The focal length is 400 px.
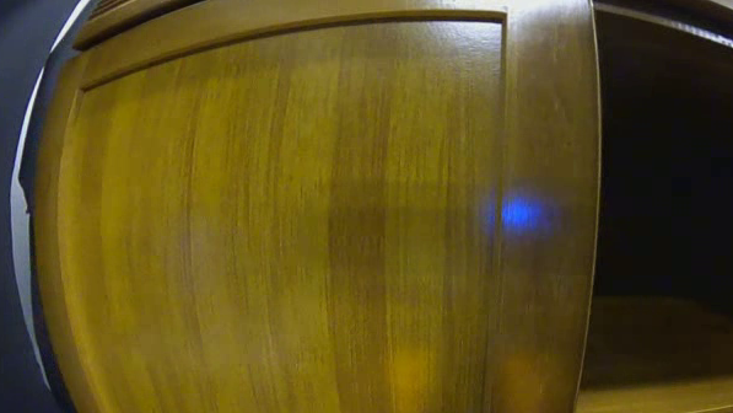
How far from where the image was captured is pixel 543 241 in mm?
118

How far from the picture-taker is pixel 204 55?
0.494 feet

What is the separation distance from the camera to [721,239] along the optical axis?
0.30m

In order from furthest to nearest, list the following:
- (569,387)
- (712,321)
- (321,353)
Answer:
1. (712,321)
2. (321,353)
3. (569,387)

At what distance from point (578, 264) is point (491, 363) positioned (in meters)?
0.05

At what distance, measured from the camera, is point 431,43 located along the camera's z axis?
5.13 inches

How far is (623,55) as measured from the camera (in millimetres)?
171

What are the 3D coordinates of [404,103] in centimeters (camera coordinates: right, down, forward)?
(1.1, -4.1, 13.3)

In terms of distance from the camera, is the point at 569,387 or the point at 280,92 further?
the point at 280,92

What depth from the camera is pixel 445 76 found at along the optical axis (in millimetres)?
130

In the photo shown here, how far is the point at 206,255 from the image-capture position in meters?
0.15

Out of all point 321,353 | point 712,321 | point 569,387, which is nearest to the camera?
point 569,387

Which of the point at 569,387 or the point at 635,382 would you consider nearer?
the point at 569,387

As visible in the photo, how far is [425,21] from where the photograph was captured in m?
0.13

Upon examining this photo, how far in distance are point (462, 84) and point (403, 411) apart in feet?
0.46

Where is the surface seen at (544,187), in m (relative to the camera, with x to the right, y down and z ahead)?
(0.057, -0.009, 0.119)

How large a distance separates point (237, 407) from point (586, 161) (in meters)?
0.18

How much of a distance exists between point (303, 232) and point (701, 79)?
240mm

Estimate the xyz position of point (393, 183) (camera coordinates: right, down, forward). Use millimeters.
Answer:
(9, -9, 134)

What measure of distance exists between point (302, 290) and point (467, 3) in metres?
0.14

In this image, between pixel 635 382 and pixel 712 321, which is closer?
pixel 635 382

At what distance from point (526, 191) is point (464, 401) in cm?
9.3

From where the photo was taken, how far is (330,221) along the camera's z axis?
5.48 inches
